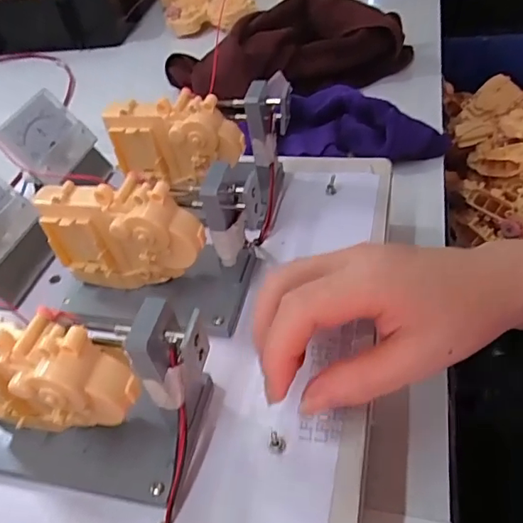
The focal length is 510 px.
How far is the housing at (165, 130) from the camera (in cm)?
36.7
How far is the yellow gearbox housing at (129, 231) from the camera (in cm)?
30.7
